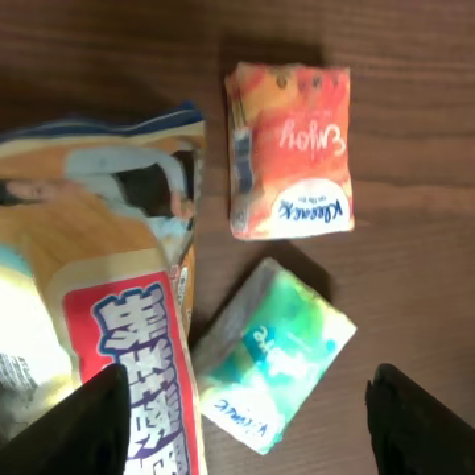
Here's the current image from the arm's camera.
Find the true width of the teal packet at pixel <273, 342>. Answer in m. I'd estimate 0.069 metres.
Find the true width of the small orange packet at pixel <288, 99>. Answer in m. I'd estimate 0.050 metres.
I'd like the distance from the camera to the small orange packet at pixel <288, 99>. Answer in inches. About 6.7 inches from the camera.
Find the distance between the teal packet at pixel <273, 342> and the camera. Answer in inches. 7.1 inches or so.
